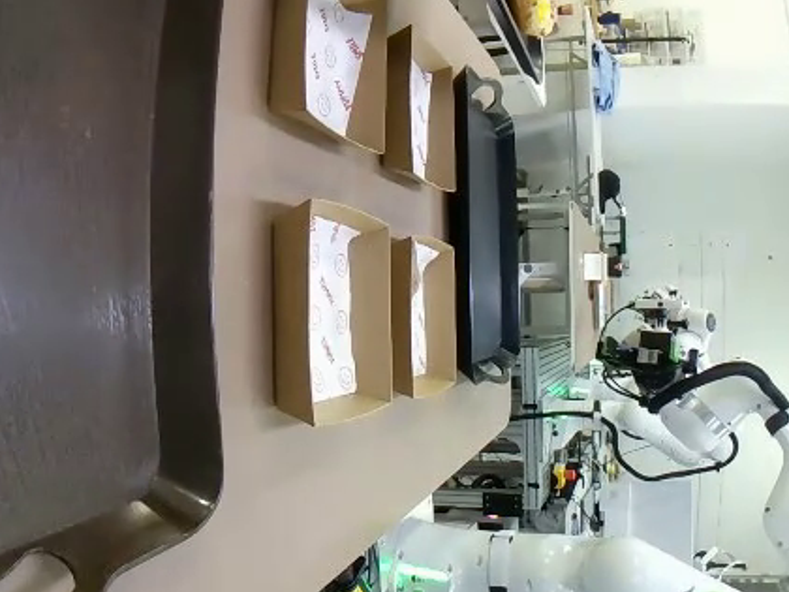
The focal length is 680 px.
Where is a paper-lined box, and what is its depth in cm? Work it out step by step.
Position in the image: (333, 354)
Opposite edges: (330, 201), (334, 421)
Size in pixels = √((334 − 330)² + (421 − 201)²) = 220 px
True size ≈ 15.7 cm
Depth = focal length × true size ÷ size in pixels = 680 × 15.7 ÷ 220 = 48.5 cm
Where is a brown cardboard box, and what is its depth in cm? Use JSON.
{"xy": [292, 228], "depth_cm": 40.9}
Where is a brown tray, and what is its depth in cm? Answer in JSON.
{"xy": [57, 53], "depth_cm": 21.7}
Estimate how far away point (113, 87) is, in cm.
25.5
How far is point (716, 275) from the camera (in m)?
4.734
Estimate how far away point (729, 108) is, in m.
4.016
